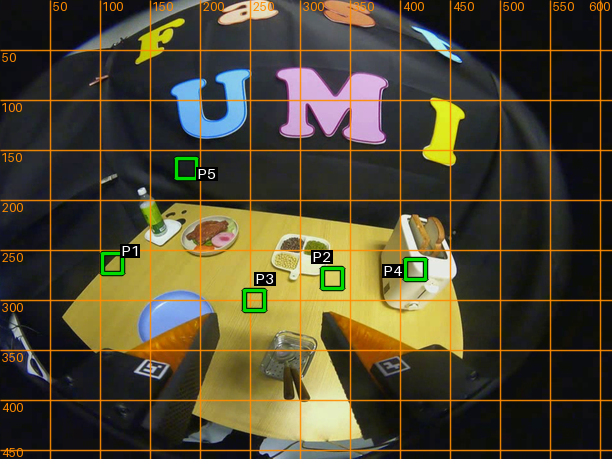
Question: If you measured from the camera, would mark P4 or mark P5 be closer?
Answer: mark P4

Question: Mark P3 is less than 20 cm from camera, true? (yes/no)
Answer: no

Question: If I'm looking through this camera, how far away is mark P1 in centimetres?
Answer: ~50.4 cm

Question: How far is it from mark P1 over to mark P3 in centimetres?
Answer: ~57.6 cm

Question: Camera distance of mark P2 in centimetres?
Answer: ~53.6 cm

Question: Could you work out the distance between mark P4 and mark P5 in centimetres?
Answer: ~92.4 cm

